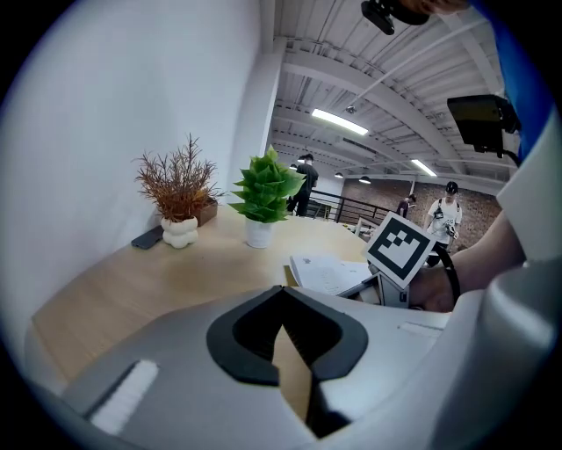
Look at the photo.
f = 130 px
From where the picture was taken, pixel (x=272, y=98) is about 1.203 metres away.
From where the picture was taken, the book located at (x=330, y=272) is about 0.336 metres away.
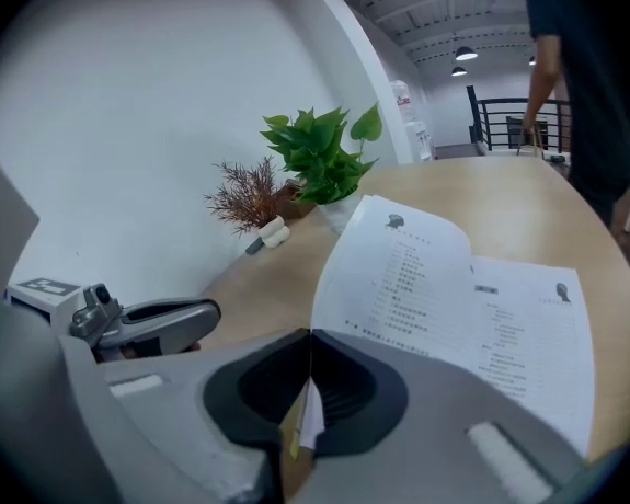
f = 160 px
From where the picture was taken, the white pot located at (x=340, y=212) is about 0.345 metres away.
From where the picture was taken, pixel (x=238, y=123) is about 0.521 metres away.
